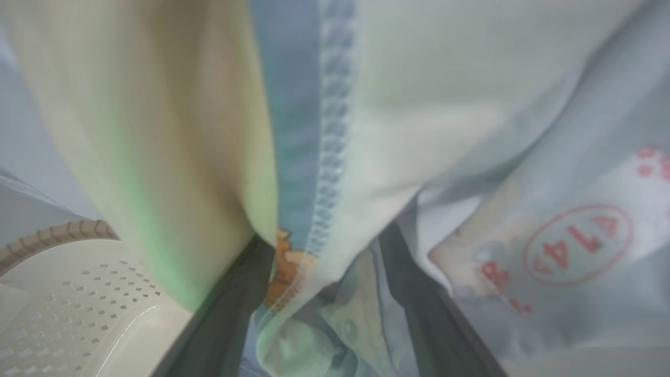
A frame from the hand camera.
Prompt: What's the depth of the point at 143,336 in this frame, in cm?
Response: 21.5

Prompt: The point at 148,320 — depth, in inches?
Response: 8.8

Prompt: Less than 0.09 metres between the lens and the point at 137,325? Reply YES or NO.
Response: NO

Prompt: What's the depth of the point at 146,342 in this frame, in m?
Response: 0.216

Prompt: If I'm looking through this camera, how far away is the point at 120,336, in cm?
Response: 20.4

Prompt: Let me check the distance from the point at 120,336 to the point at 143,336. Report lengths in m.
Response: 0.018

